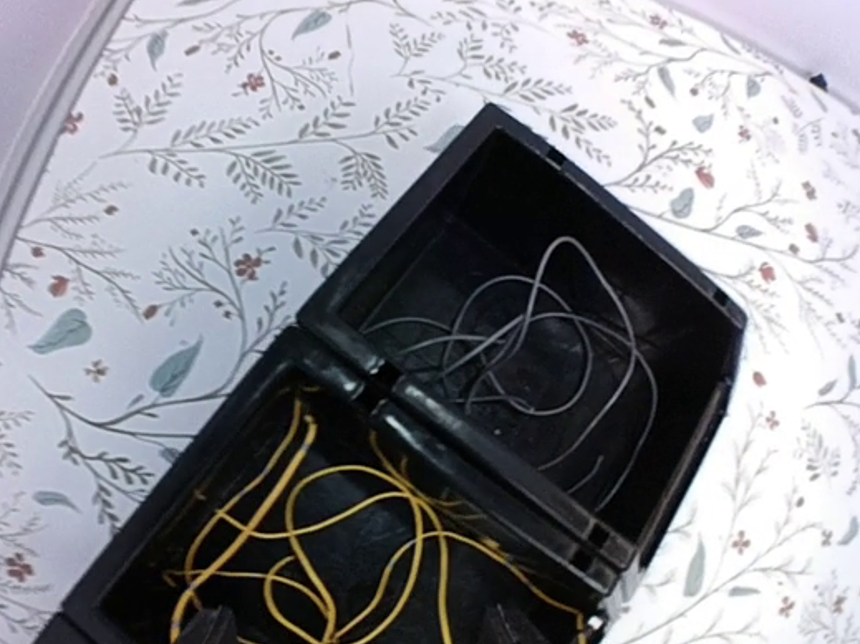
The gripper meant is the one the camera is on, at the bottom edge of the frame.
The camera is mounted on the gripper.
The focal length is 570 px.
Going 40 centimeters along the direction the fingers point: short of the black tray at pixel (x=479, y=221) still? True or false? false
Which direction and how far sideways to align the fingertips with the black tray at pixel (x=479, y=221)? Tell me briefly. Should be 5.8 centimeters right.
In the wrist cam view, is the black tray at pixel (x=479, y=221) up or down from where the gripper points, and by how much? Tell me briefly. That's 3.0 centimeters up, gripper frame.
